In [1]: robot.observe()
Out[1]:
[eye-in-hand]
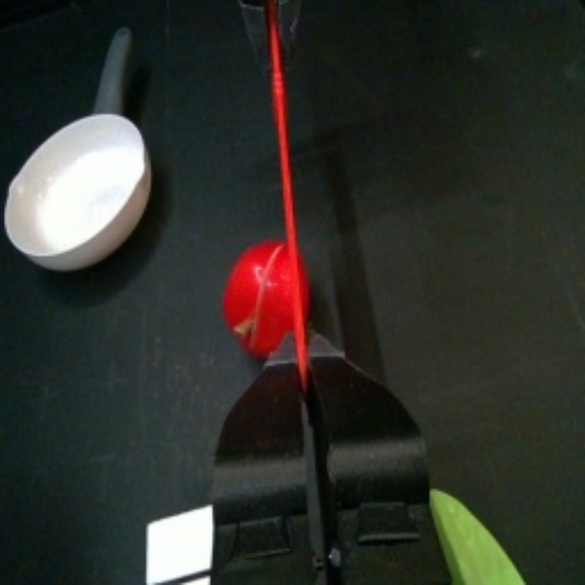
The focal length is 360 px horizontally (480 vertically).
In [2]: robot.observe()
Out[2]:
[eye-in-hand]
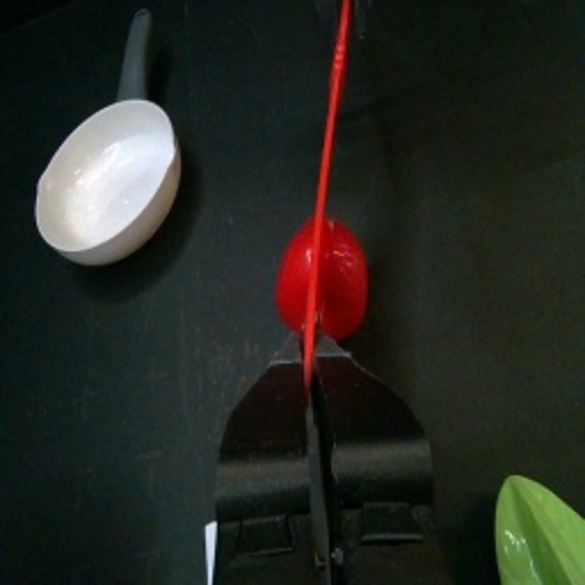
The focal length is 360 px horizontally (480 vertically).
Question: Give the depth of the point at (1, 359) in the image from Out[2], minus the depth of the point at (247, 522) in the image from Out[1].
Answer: 7.3 inches

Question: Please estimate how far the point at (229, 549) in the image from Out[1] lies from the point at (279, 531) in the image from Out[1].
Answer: Approximately 0.4 inches

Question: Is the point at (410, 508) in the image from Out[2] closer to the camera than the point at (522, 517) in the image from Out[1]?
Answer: Yes

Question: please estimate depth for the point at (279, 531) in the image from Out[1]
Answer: Approximately 2.9 inches

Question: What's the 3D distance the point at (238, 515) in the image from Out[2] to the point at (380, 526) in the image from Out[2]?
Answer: Approximately 1.2 inches

